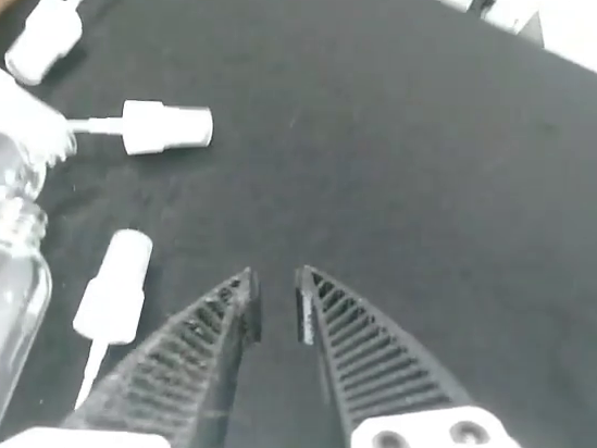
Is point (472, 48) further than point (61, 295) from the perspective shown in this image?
Yes

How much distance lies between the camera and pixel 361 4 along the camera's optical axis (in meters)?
0.361

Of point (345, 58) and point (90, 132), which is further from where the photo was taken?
point (345, 58)

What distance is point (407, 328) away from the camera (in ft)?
0.790

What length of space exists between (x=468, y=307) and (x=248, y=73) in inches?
7.22

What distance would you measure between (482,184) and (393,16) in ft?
0.494

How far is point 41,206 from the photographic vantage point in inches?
8.64

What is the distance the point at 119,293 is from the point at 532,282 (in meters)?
0.220

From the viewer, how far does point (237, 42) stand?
304mm

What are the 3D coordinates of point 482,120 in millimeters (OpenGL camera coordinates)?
(127, 72, -336)

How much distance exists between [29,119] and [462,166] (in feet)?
0.792

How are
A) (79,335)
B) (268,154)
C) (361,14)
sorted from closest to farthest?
(79,335)
(268,154)
(361,14)

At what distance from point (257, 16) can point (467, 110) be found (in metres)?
0.156

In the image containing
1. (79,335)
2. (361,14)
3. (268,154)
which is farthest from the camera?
(361,14)

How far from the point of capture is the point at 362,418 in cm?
8.5

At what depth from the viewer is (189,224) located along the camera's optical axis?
235 millimetres

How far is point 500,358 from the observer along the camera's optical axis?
248mm

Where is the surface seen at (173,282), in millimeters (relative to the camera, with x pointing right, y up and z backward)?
(-55, -26, -219)

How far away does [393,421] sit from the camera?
0.080m

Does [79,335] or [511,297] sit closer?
[79,335]

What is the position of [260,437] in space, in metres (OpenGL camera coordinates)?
(-0.015, -0.085, -0.199)

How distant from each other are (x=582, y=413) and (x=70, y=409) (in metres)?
0.236

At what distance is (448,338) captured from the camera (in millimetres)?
245
